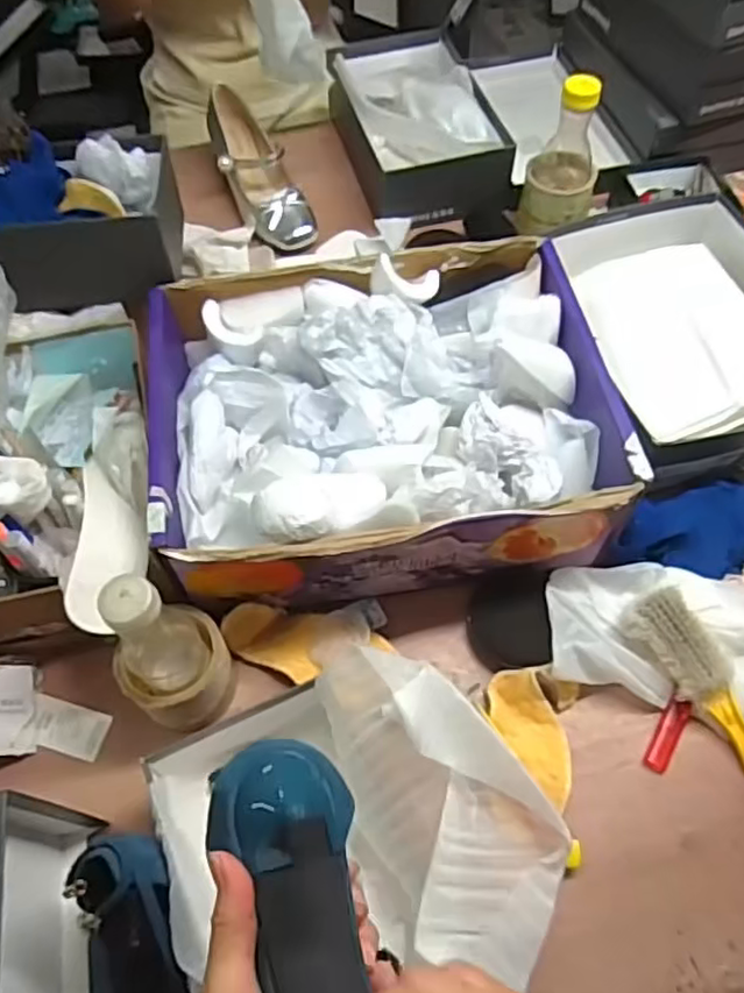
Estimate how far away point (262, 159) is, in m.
0.93
